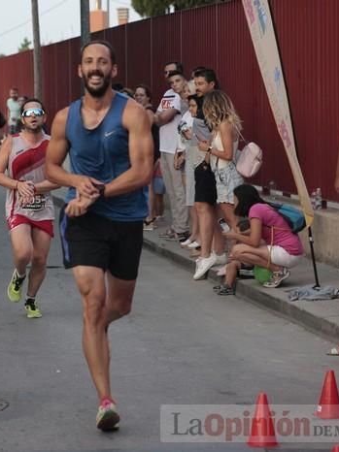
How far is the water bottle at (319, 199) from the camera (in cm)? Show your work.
Edge pixels: (317, 187), (320, 209)
True size ≈ 24.2 cm
Size in the image = √((320 - 317)² + (209 - 187)²) = 22 px
Focal length ≈ 1320 px
Distance from the camera = focal length · true size / size in the image = 1320 · 24.2 / 22 = 1452.0 cm
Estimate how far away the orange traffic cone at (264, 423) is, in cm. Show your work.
Edge pixels: (260, 392), (271, 447)
True size ≈ 29.8 cm
Size in the image = √((271 - 260)² + (447 - 392)²) = 56 px
Distance from the camera = focal length · true size / size in the image = 1320 · 29.8 / 56 = 702.4 cm
